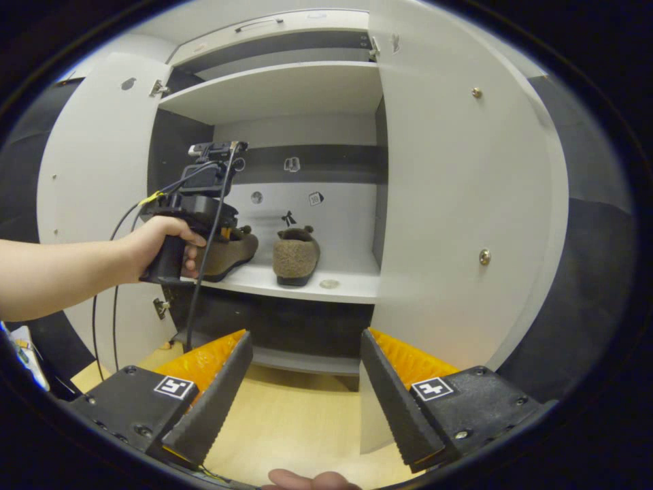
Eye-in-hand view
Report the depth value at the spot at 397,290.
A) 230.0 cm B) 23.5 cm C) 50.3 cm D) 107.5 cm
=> B
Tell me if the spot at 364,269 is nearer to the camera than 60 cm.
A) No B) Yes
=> B
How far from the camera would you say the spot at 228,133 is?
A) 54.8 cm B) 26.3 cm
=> A
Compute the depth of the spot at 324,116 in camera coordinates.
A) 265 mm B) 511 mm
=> B
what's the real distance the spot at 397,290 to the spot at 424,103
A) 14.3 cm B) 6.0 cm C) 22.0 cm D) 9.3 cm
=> C
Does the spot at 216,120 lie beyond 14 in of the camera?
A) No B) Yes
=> B
